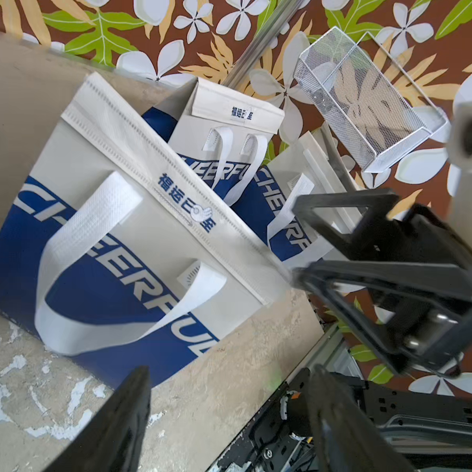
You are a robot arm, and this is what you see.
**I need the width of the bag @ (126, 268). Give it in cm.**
19.0 cm.

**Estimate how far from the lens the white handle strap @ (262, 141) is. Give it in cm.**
39.8 cm.

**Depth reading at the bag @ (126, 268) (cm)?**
20.4 cm.

